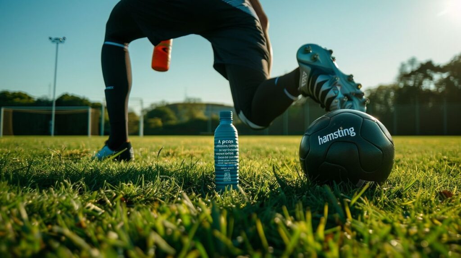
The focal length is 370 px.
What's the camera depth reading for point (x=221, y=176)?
85.8 cm

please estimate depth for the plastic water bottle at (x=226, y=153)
87.4 cm

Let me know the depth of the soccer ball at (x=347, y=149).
86.2 cm

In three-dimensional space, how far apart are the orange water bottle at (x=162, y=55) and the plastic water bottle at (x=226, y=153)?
71.4 cm

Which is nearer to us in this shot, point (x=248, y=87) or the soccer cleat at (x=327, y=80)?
the soccer cleat at (x=327, y=80)

